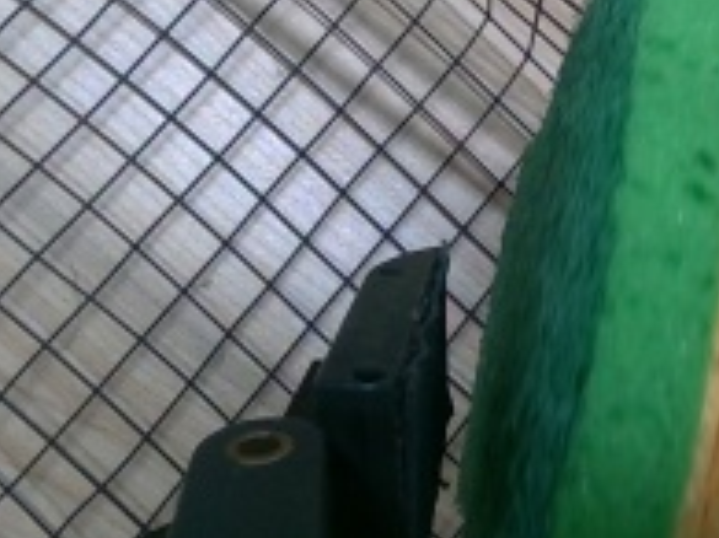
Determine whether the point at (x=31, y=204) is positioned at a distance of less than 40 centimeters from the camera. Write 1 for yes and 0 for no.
1

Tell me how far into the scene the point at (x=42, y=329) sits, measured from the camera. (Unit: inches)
Around 7 inches.

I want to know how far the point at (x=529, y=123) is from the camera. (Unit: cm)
18 centimeters or so.

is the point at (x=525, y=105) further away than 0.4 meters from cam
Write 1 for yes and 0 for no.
0

